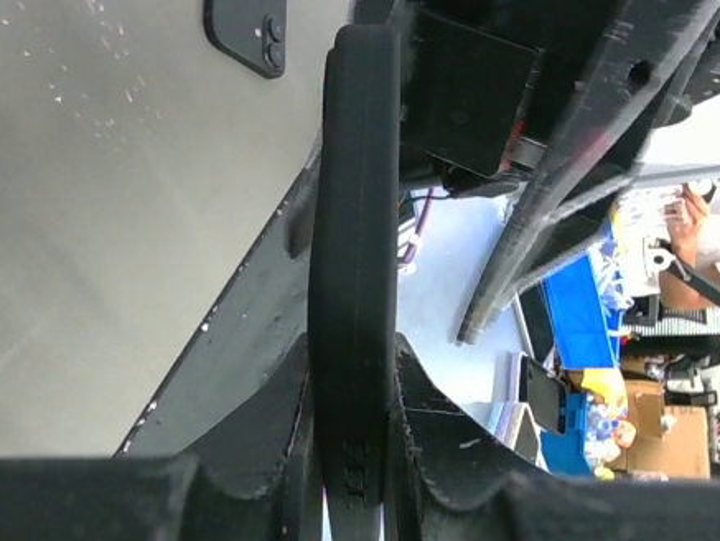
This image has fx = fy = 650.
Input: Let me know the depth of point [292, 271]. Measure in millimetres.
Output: From the viewpoint of this photo, point [292, 271] is 425 millimetres away.
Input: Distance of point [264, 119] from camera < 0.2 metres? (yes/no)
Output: no
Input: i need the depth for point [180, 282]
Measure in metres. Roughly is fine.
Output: Point [180, 282] sits 0.34 metres from the camera.
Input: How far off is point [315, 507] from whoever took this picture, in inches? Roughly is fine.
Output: Point [315, 507] is at a depth of 4 inches.
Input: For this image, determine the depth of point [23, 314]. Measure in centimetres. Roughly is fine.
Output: Along the camera's viewing axis, point [23, 314] is 26 centimetres out.
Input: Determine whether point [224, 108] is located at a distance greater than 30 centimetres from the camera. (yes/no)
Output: yes
